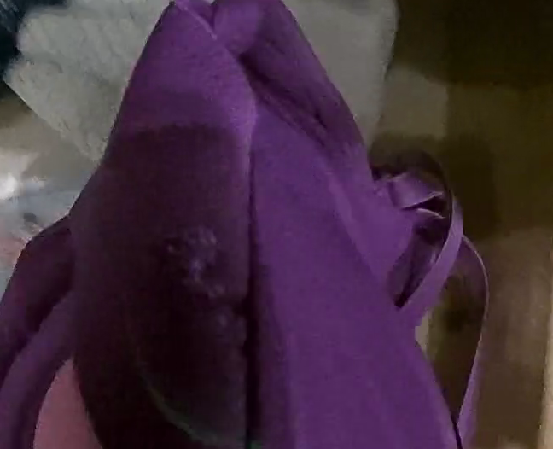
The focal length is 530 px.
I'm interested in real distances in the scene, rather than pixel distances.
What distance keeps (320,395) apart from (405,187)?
0.153 metres

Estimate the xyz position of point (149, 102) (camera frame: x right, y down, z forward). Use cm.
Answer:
(-2.3, -2.1, 9.0)

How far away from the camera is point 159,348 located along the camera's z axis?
0.251 ft

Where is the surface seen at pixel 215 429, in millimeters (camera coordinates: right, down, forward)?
(-9, 28, 69)

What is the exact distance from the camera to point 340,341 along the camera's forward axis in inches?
3.11

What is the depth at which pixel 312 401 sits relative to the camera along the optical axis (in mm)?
71

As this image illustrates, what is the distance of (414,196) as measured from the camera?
216 millimetres

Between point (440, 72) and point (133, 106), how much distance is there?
0.230 m

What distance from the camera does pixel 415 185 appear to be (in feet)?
0.711

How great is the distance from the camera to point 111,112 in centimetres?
17.6

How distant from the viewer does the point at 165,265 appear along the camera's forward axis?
80 millimetres

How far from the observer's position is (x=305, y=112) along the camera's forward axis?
10.9cm

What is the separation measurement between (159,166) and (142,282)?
0.75 inches

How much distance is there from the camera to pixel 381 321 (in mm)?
89

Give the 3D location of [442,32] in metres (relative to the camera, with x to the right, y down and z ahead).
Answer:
(0.090, -0.113, 0.279)

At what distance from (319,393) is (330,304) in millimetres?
15

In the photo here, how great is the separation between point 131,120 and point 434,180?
0.166m
